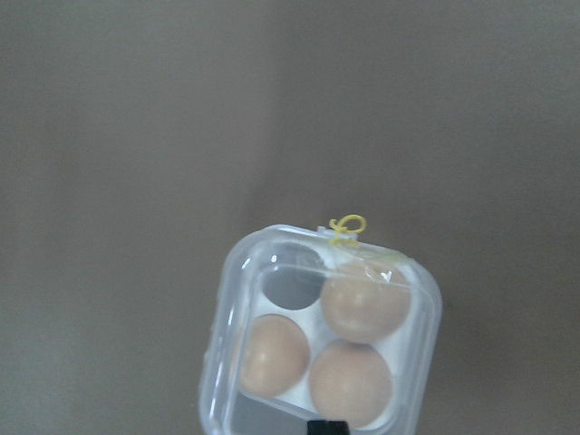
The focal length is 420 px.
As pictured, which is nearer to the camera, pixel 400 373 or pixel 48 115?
pixel 400 373

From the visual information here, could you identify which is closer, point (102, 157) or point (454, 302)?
point (454, 302)

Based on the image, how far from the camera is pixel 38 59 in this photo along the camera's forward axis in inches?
14.00

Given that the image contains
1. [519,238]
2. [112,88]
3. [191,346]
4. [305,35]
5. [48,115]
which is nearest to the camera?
[519,238]

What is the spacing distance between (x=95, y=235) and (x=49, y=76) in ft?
0.47

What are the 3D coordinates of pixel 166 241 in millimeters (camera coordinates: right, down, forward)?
(-92, 19, 308)

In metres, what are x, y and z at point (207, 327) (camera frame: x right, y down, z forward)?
(-0.058, 0.078, 0.295)

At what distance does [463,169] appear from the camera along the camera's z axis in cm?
24.2

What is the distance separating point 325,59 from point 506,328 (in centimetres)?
19.4

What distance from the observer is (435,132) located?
24.8 cm

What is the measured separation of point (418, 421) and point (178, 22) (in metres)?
0.31

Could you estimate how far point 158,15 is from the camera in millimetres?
315

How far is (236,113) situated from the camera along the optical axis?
0.956ft

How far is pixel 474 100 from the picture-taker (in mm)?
241

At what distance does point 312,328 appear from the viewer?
0.24 metres

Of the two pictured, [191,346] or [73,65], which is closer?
[191,346]

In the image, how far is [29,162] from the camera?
35.6 centimetres

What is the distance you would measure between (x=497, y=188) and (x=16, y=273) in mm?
377

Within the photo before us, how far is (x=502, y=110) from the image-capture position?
23.6 cm

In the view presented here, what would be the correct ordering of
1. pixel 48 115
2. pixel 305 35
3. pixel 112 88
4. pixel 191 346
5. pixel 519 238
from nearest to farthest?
1. pixel 519 238
2. pixel 305 35
3. pixel 191 346
4. pixel 112 88
5. pixel 48 115

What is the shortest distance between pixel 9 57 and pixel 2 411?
310mm

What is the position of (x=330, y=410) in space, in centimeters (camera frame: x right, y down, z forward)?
(2.1, 10.5, 22.6)
